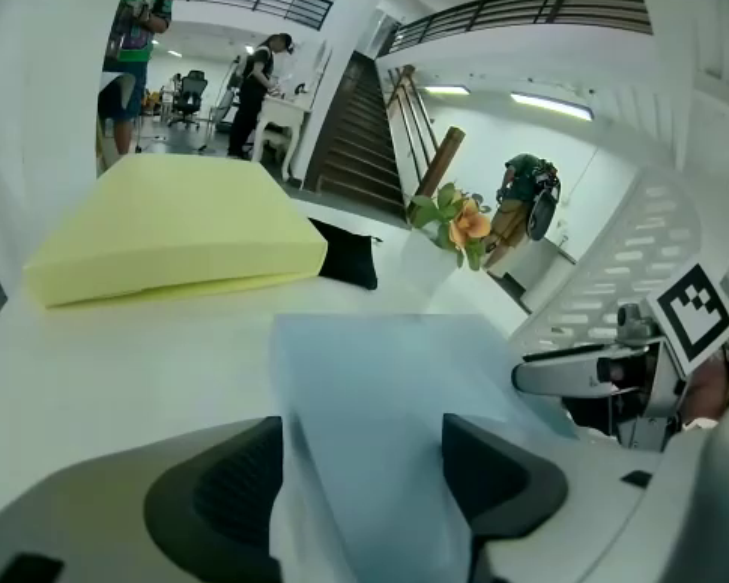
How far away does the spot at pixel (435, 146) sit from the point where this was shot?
I'd say 101.0 inches.
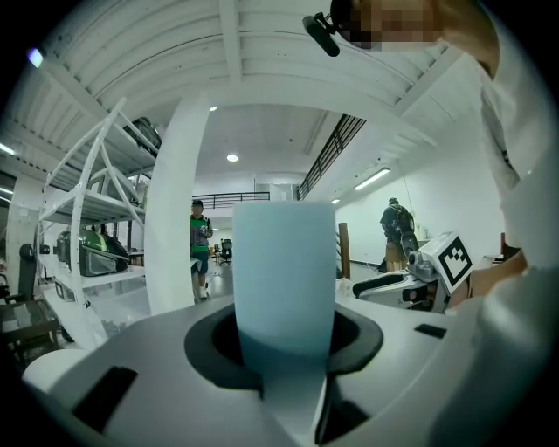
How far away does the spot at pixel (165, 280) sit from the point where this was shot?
I'd say 23.3 inches.
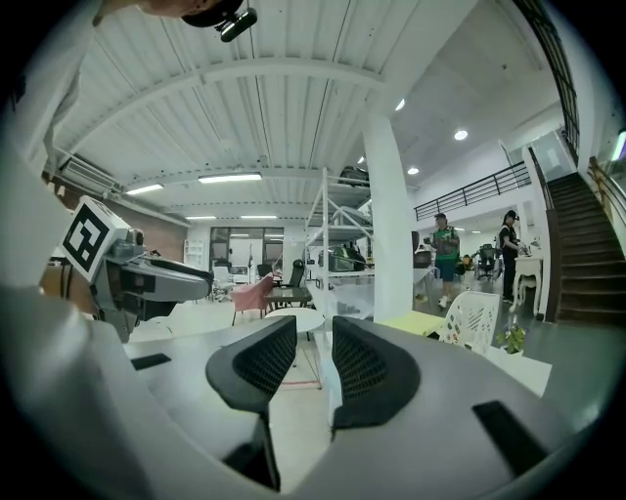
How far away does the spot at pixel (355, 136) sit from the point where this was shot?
I'd say 63.4 inches.
